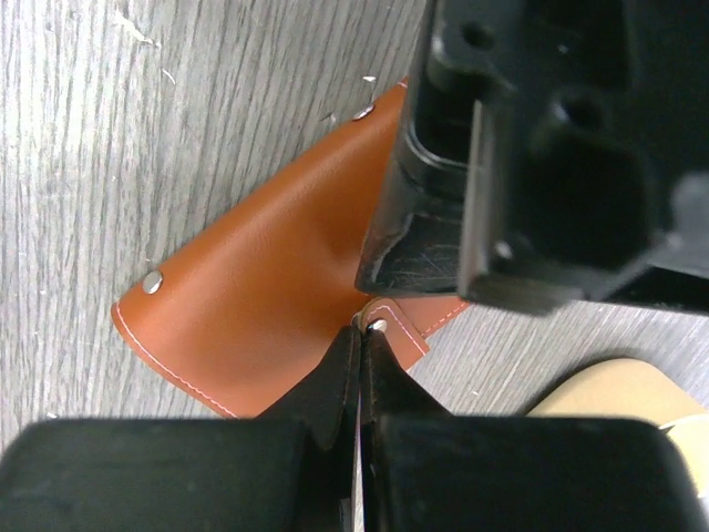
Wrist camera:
The depth of the surface at (x=211, y=223) is fourteen centimetres.
distance from the surface at (x=185, y=133) to the surface at (x=334, y=320) is roughly seven centimetres
As the crow flies, the surface at (x=499, y=41) to the surface at (x=216, y=65) is nine centimetres.
From where the picture was taken, the surface at (x=334, y=320) is about fifteen centimetres away.
In the real scene, the surface at (x=211, y=223) and the surface at (x=302, y=278) are separated by three centimetres, point to point.
The camera's distance to the surface at (x=168, y=254) comes out to fourteen centimetres.
Checking the surface at (x=302, y=278) against the surface at (x=216, y=65), the farther from the camera turns out to be the surface at (x=302, y=278).
